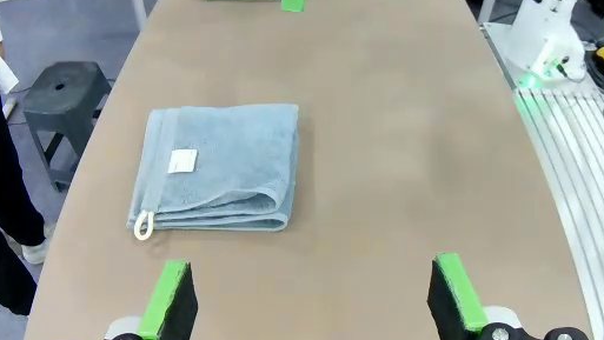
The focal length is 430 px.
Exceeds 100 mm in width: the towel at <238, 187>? yes
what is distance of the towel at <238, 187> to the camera Somewhere near 468 mm.
